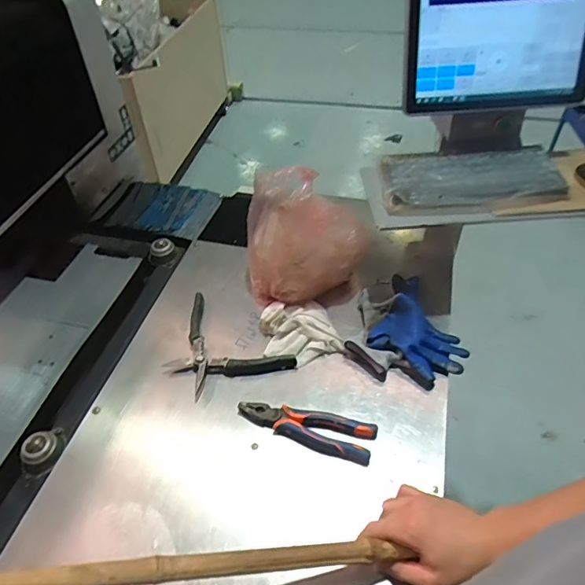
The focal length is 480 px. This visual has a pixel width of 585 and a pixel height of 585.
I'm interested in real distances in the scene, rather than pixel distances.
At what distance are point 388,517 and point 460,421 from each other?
1.07 m

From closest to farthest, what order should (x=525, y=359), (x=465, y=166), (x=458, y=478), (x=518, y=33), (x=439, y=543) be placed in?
(x=439, y=543) → (x=518, y=33) → (x=465, y=166) → (x=458, y=478) → (x=525, y=359)

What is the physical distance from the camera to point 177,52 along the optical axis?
2184 mm

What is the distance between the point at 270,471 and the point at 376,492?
142mm

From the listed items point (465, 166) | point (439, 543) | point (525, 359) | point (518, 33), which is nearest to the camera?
point (439, 543)

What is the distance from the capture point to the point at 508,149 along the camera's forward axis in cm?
79.6

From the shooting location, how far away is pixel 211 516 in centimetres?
61.3

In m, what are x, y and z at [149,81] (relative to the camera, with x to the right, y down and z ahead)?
(-0.561, -0.825, 1.874)

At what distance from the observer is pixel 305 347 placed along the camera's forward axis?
756mm

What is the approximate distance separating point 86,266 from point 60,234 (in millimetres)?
130

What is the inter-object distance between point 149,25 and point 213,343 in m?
1.73

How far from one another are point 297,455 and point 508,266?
53.64 inches

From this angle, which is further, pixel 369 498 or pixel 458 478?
pixel 458 478

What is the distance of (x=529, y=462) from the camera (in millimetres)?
1446

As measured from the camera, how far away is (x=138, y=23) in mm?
1929

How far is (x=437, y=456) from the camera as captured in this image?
2.084ft

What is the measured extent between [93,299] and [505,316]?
1.50 m

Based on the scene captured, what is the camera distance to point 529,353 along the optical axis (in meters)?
1.85

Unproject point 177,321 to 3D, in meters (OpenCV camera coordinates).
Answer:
(-0.191, 0.048, 0.795)

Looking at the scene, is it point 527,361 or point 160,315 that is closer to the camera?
point 160,315

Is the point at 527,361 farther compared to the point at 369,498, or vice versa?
the point at 527,361

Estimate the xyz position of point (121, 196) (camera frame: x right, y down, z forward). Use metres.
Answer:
(-0.384, -0.216, 1.077)

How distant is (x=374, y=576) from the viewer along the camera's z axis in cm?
54.5
